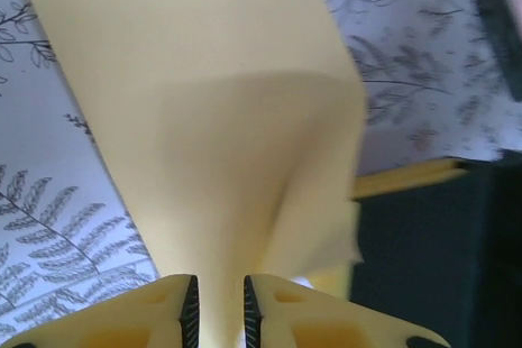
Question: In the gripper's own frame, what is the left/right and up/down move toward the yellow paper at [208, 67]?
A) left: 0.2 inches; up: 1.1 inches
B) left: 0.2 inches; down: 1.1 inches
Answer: A

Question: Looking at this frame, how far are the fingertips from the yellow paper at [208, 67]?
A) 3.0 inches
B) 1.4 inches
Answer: A

